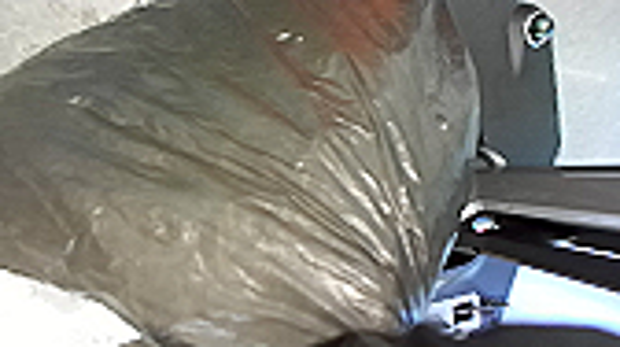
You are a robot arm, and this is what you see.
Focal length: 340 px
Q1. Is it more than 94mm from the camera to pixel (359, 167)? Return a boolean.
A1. true

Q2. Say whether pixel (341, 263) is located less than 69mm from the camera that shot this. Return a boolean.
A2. false

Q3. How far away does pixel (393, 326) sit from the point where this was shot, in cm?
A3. roughly 12.1cm

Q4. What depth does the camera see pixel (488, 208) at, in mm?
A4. roughly 293mm

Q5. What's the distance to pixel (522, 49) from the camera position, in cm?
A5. roughly 55.9cm

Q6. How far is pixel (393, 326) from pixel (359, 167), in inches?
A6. roughly 2.3in

